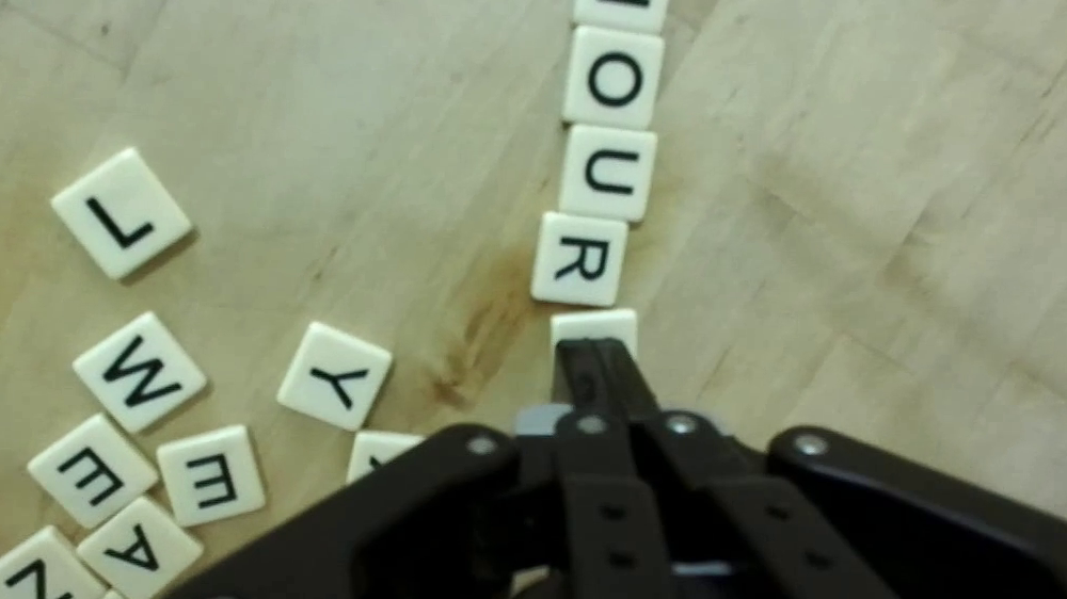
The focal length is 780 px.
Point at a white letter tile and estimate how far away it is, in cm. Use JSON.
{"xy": [209, 469], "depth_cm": 16.3}
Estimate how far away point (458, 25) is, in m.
0.154
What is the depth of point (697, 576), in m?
0.096
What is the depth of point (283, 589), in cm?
9.0
